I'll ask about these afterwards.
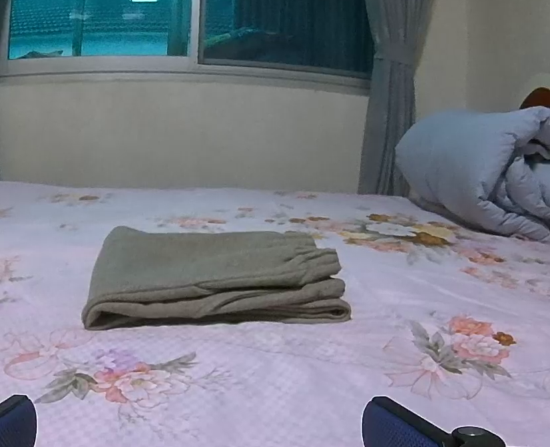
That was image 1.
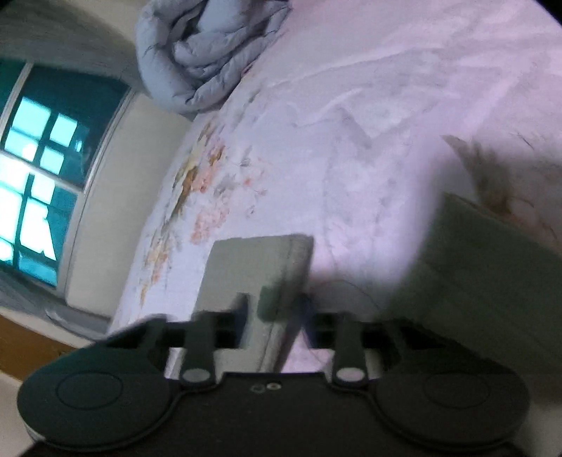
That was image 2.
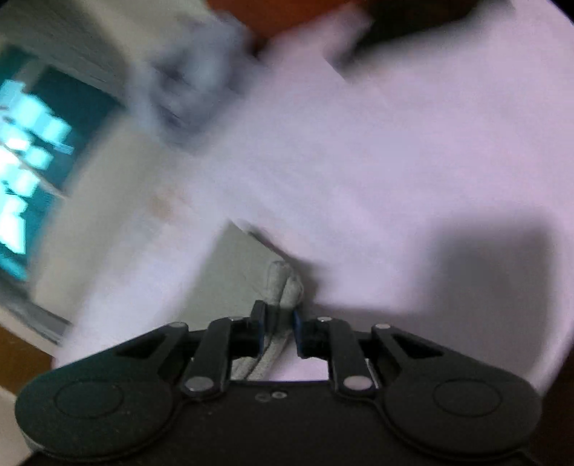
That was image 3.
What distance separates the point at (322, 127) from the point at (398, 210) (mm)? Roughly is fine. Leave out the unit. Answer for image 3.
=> 173
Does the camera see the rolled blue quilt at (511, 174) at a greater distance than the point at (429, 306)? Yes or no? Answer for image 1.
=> yes
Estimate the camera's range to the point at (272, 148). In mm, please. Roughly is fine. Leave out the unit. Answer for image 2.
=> 261
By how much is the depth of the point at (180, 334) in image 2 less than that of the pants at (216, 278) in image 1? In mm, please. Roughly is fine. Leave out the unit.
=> 437
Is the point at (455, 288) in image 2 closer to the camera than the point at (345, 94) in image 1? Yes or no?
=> yes
